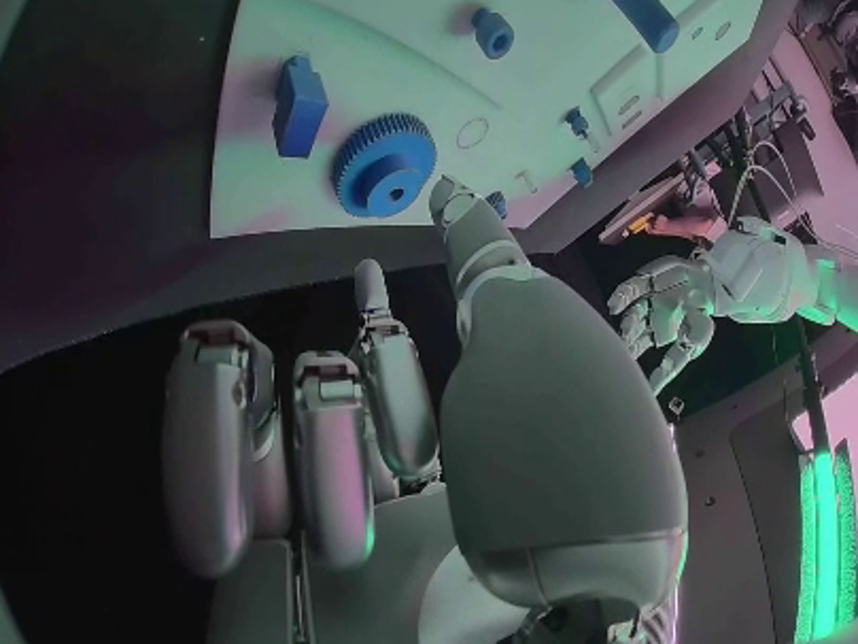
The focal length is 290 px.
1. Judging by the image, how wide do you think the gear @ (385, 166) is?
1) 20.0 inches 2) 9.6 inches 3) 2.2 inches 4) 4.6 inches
3
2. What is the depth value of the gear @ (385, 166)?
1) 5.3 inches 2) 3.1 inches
1
